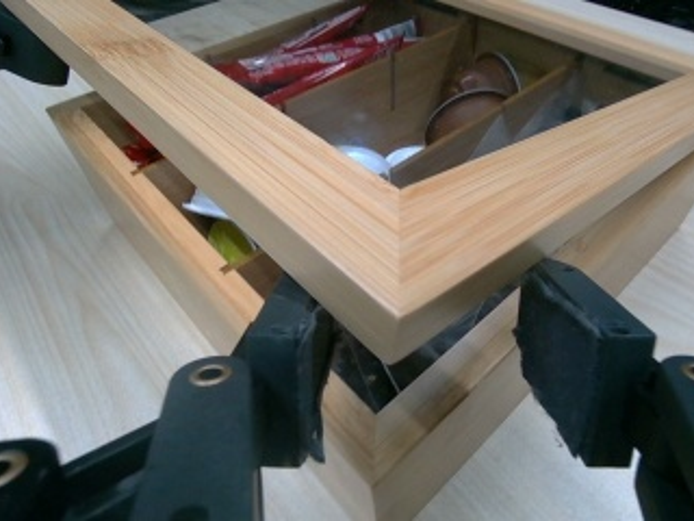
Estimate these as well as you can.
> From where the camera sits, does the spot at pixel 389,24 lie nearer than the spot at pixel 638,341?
No.
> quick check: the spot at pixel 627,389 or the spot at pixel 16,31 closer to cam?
spot at pixel 627,389
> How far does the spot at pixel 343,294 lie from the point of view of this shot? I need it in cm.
7.5
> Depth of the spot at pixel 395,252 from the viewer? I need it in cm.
7.7
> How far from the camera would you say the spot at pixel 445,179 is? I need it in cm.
9.4
